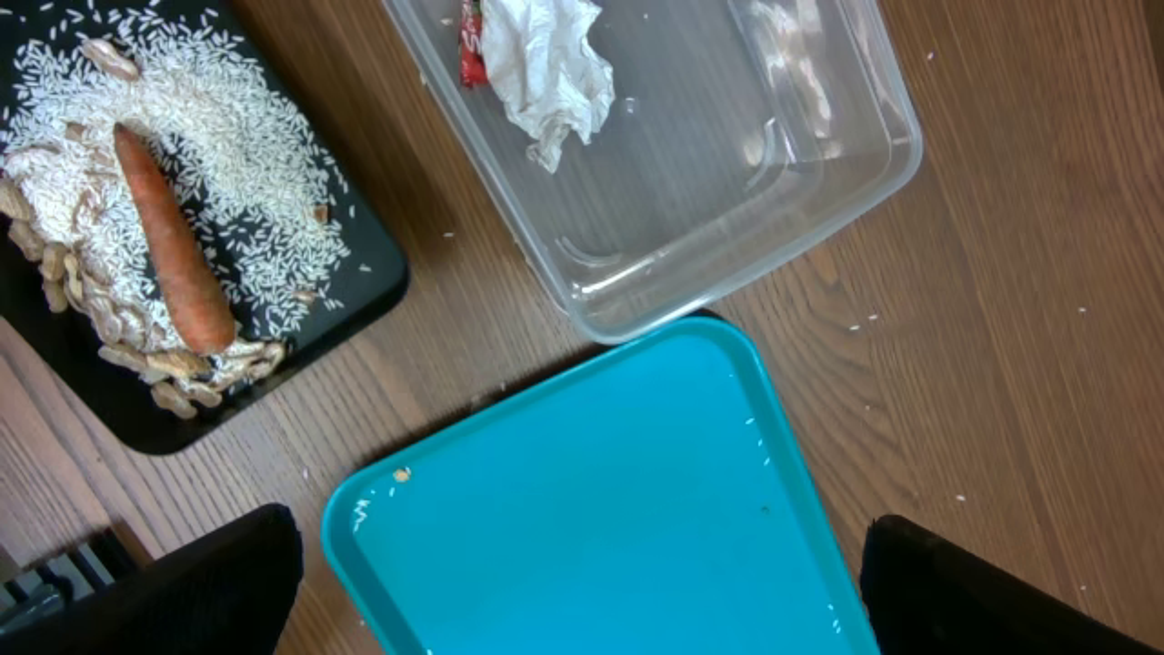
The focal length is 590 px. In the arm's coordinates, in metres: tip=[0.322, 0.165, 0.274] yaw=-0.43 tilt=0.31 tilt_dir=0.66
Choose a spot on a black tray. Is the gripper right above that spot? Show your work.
Black tray: at (151, 430)
Spot straight below the gripper: (517, 304)
Gap right in the image: about -0.211 m
Gap up in the image: about -0.069 m
Image right, in the arm's axes = (cos(yaw), sin(yaw)) = (cos(-0.43), sin(-0.43)) = (0.909, -0.417)
Image up, in the arm's axes = (-sin(yaw), cos(yaw)) = (0.417, 0.909)
Move = gap right * image right + gap up * image up = -0.211 * (0.909, -0.417) + (-0.069) * (0.417, 0.909) = (-0.221, 0.025) m
Goal = tip + move = (0.322, 0.165) + (-0.221, 0.025) = (0.101, 0.190) m
Distance to move = sqrt((-0.221)^2 + 0.025^2) = 0.222 m
Lined up (within 0.02 m)? 0.222 >= 0.02, so no
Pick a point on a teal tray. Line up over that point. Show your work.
Teal tray: at (601, 524)
Spot straight below the gripper: (517, 304)
Gap right in the image: about 0.055 m
Gap up in the image: about -0.151 m
Image right, in the arm's axes = (cos(yaw), sin(yaw)) = (cos(-0.43), sin(-0.43)) = (0.909, -0.417)
Image up, in the arm's axes = (-sin(yaw), cos(yaw)) = (0.417, 0.909)
Move = gap right * image right + gap up * image up = 0.055 * (0.909, -0.417) + (-0.151) * (0.417, 0.909) = (-0.013, -0.160) m
Goal = tip + move = (0.322, 0.165) + (-0.013, -0.160) = (0.309, 0.005) m
Distance to move = sqrt((-0.013)^2 + (-0.160)^2) = 0.161 m
Already lined up (within 0.02 m)? 0.161 >= 0.02, so no
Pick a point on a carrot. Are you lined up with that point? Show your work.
Carrot: at (191, 292)
Spot straight below the gripper: (517, 304)
Gap right in the image: about -0.174 m
Gap up in the image: about 0.012 m
Image right, in the arm's axes = (cos(yaw), sin(yaw)) = (cos(-0.43), sin(-0.43)) = (0.909, -0.417)
Image up, in the arm's axes = (-sin(yaw), cos(yaw)) = (0.417, 0.909)
Move = gap right * image right + gap up * image up = -0.174 * (0.909, -0.417) + 0.012 * (0.417, 0.909) = (-0.153, 0.083) m
Goal = tip + move = (0.322, 0.165) + (-0.153, 0.083) = (0.169, 0.248) m
Distance to move = sqrt((-0.153)^2 + 0.083^2) = 0.174 m
Lined up (within 0.02 m)? 0.174 >= 0.02, so no
